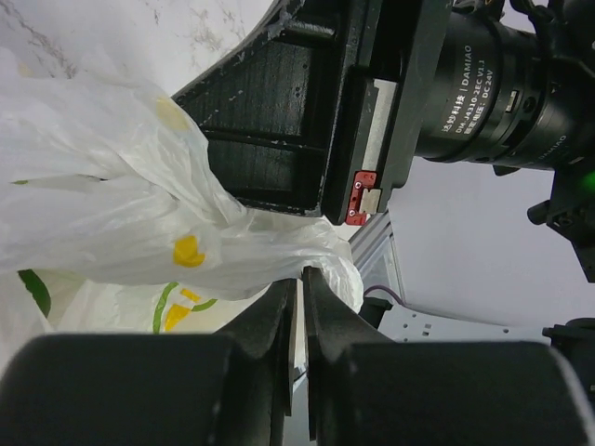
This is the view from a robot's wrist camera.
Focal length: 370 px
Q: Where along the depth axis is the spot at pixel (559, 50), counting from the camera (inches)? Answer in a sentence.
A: The estimated depth of the spot at pixel (559, 50) from the camera is 5.4 in.
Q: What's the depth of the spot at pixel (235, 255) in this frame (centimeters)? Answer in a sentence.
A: The spot at pixel (235, 255) appears at a camera distance of 13.8 cm.
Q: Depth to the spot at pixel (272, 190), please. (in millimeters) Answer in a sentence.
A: The spot at pixel (272, 190) sits 138 mm from the camera.
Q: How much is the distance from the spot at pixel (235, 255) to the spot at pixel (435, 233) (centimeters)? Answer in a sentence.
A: The Euclidean distance from the spot at pixel (235, 255) to the spot at pixel (435, 233) measures 69.0 cm.
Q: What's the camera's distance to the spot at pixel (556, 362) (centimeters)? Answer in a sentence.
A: The range from the camera to the spot at pixel (556, 362) is 3.3 cm.
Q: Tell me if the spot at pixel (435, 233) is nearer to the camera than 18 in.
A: No
